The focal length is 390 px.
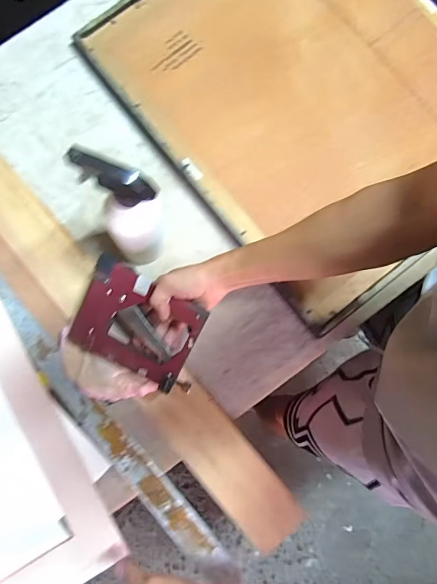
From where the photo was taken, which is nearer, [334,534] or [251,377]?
[251,377]

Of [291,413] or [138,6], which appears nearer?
[138,6]

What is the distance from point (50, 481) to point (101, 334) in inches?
8.06

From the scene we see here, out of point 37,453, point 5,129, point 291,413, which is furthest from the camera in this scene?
point 291,413

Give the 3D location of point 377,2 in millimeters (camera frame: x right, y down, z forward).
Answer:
(250, -467, 649)

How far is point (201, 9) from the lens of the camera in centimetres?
62.6

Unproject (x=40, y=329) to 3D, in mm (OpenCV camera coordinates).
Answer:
(-258, 53, 533)

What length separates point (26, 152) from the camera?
0.586 meters

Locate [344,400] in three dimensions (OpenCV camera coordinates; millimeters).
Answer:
(194, 171, 651)

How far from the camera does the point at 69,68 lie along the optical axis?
60.9 cm

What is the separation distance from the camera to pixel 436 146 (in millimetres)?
623

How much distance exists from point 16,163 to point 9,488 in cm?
47.4

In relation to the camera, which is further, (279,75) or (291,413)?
(291,413)

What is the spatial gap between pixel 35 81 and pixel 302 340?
594 millimetres

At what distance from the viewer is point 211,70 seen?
61.6cm

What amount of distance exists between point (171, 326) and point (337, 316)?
0.242 meters

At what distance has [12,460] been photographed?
0.501 meters

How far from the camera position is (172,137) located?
587mm

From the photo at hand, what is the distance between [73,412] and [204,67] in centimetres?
56.0

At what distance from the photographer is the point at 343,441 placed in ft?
1.963

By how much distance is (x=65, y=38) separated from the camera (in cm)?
61.5

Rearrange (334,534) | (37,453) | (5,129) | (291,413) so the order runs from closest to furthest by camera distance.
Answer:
1. (37,453)
2. (5,129)
3. (291,413)
4. (334,534)

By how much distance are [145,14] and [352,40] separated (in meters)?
0.336
